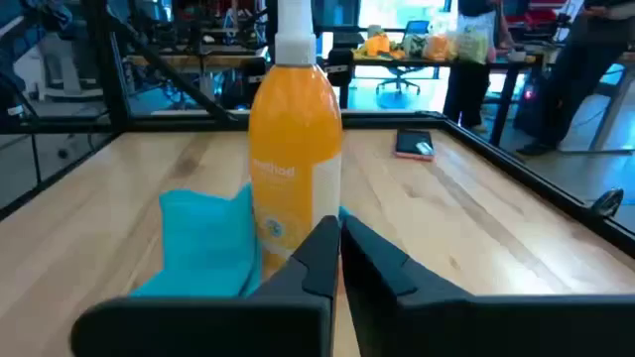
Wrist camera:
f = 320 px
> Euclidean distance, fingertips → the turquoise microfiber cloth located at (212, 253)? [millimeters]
About 265 mm
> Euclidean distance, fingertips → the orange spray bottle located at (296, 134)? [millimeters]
About 159 mm
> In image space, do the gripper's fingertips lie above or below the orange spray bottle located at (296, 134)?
Below
